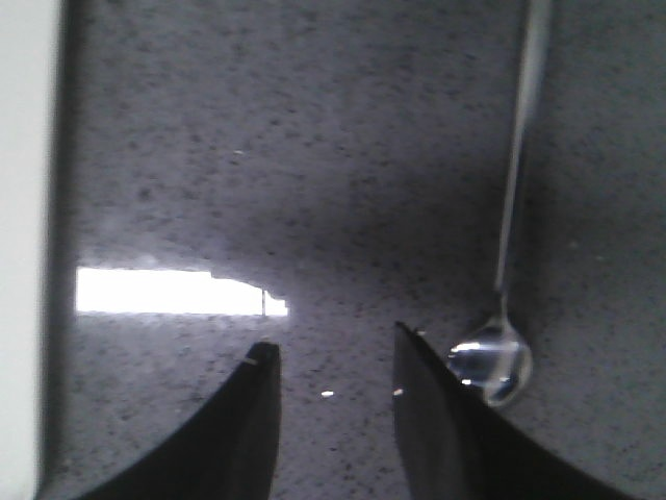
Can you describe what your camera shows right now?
A shiny spoon with a long thin handle lies on a dark speckled surface, with a bright reflection to its left, a pale edge along the left side, and two dark gripper fingers at the bottom.
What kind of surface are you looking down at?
A dark speckled countertop
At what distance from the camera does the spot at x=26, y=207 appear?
20.3 centimetres
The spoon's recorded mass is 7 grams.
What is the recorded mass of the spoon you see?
The spoon's recorded mass is 7 grams.
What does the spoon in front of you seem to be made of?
Shiny metal
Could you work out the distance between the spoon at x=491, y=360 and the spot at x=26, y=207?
19.8 centimetres
